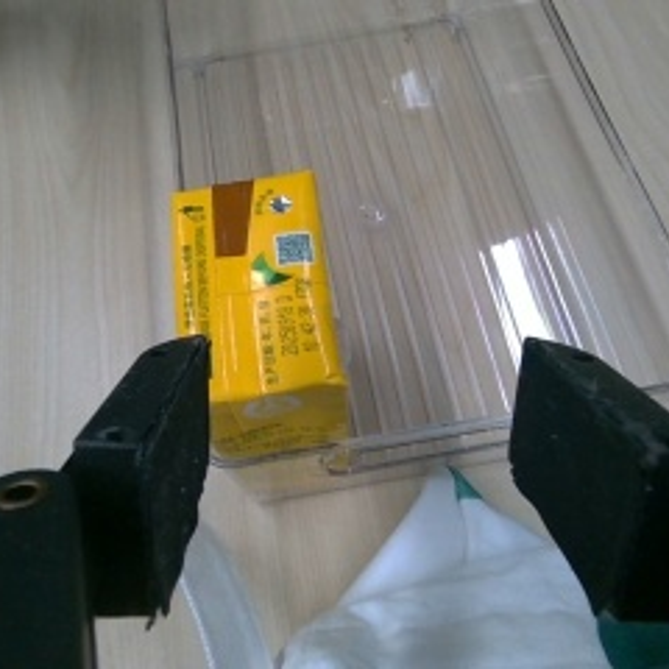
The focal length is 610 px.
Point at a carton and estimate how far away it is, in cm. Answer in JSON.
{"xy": [263, 313], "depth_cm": 14.9}
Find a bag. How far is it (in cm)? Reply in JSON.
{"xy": [439, 597], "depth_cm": 18.4}
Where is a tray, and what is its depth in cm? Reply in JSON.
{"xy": [617, 227], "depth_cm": 28.2}
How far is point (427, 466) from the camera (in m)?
0.242
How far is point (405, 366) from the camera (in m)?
0.260
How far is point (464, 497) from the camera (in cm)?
21.2
